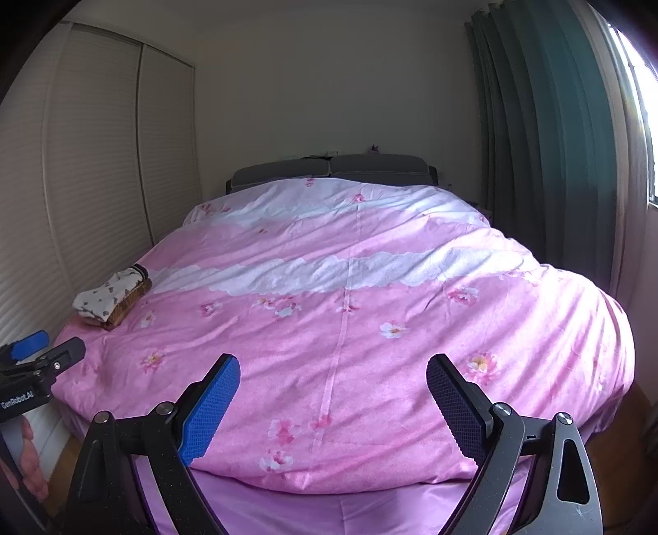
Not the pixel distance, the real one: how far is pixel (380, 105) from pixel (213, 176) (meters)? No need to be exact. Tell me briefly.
Pixel (380, 105) and pixel (213, 176) are 1.8 meters apart.
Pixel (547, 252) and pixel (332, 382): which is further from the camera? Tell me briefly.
Between pixel (547, 252) and pixel (332, 382), the more distant from the lens is pixel (547, 252).
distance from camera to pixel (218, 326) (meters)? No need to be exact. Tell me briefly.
From the lens, pixel (218, 326) is about 0.5 meters away.
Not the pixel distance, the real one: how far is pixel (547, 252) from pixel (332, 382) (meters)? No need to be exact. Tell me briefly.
Measured point to point, pixel (547, 252) and pixel (332, 382) are 1.8 meters apart.
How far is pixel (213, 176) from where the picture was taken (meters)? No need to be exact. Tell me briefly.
From where the picture was taken, pixel (213, 176) is about 2.3 meters away.
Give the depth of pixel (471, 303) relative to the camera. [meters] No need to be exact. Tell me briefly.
The distance between the lens and pixel (471, 303) is 0.5 meters.
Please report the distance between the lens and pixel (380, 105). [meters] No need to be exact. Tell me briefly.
Measured from the camera, pixel (380, 105) is 2.0 meters away.
